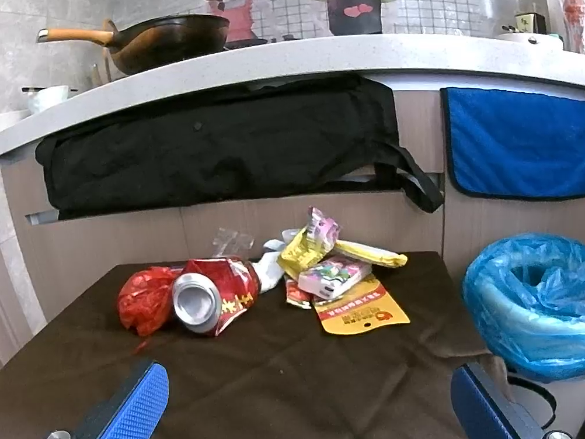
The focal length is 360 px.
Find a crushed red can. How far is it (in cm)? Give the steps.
Location: (213, 294)
Endpoints: (187, 261), (238, 317)
Apparent size = √((238 − 187)² + (317 − 261)²) = 76 px
Real size ≈ 8.7 cm
Depth = focal length × real size ÷ apparent size = 360 × 8.7 ÷ 76 = 41.2 cm
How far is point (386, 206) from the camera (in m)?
0.548
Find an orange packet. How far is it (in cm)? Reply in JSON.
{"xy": [359, 312], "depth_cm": 41.5}
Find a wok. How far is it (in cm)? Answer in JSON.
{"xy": [167, 40], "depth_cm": 64.7}
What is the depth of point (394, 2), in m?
0.854
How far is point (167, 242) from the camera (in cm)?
61.9
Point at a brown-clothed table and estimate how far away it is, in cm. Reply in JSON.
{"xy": [284, 426], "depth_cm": 26.8}
